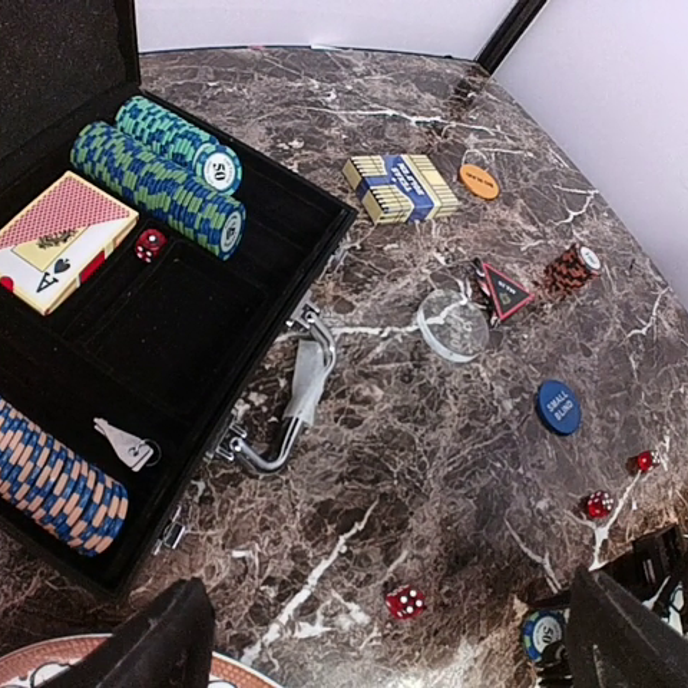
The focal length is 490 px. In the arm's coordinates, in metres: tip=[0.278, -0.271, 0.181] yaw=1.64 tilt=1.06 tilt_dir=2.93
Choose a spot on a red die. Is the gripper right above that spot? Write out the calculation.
Red die: pixel (406, 602)
Going straight down, the gripper lands at: (243, 613)
Gap right in the picture ≈ 0.093 m
Gap up in the picture ≈ 0.011 m
Picture right, in the arm's axes = (cos(yaw), sin(yaw)) = (cos(1.64), sin(1.64)) = (-0.069, 0.998)
Picture up, in the arm's axes = (-sin(yaw), cos(yaw)) = (-0.998, -0.069)
Move = gap right × picture right + gap up × picture up = 0.093 × (-0.069, 0.998) + 0.011 × (-0.998, -0.069) = (-0.017, 0.092) m
Target = tip + move = (0.278, -0.271) + (-0.017, 0.092) = (0.261, -0.179) m
Distance to move = √((-0.017)² + 0.092²) = 0.094 m
Lined up (within 0.02 m)? 0.094 ≥ 0.02, so no
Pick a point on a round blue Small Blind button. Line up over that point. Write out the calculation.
Round blue Small Blind button: pixel (558, 404)
Going straight down, the gripper lands at: (243, 613)
Gap right in the picture ≈ 0.237 m
Gap up in the picture ≈ 0.164 m
Picture right, in the arm's axes = (cos(yaw), sin(yaw)) = (cos(1.64), sin(1.64)) = (-0.069, 0.998)
Picture up, in the arm's axes = (-sin(yaw), cos(yaw)) = (-0.998, -0.069)
Move = gap right × picture right + gap up × picture up = 0.237 × (-0.069, 0.998) + 0.164 × (-0.998, -0.069) = (-0.180, 0.225) m
Target = tip + move = (0.278, -0.271) + (-0.180, 0.225) = (0.098, -0.046) m
Distance to move = √((-0.180)² + 0.225²) = 0.288 m
Lined up before the move (within 0.02 m)? 0.288 ≥ 0.02, so no
